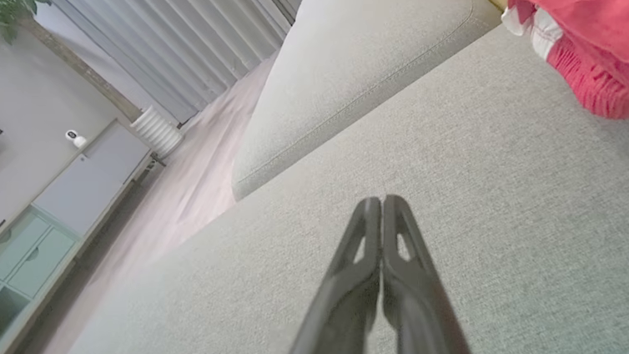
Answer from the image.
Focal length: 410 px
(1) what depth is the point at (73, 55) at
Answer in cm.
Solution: Approximately 348.4 cm.
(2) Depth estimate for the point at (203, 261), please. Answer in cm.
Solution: Approximately 47.0 cm.
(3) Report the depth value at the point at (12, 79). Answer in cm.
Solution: Approximately 318.4 cm.
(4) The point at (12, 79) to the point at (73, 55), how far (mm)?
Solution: Approximately 474 mm.
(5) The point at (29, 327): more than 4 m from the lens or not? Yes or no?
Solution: No.
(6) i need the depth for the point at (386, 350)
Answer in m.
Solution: Approximately 0.207 m.
